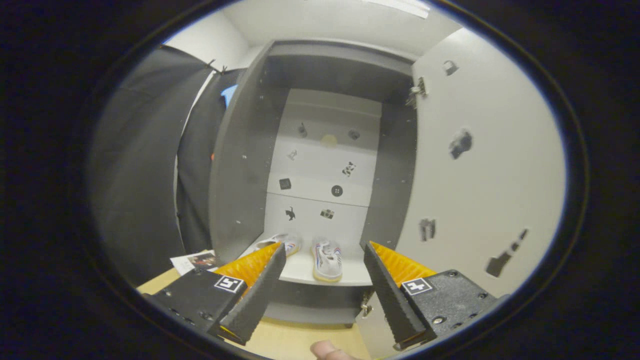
measured depth of the shoe cabinet at (240,165) (cm) = 30.0
the spot at (308,144) distance to camera (cm) = 52.1
Distance (the spot at (308,144), the shoe cabinet at (240,165)) (cm) = 27.2
far object the spot at (374,96) vs the spot at (402,151) = spot at (374,96)
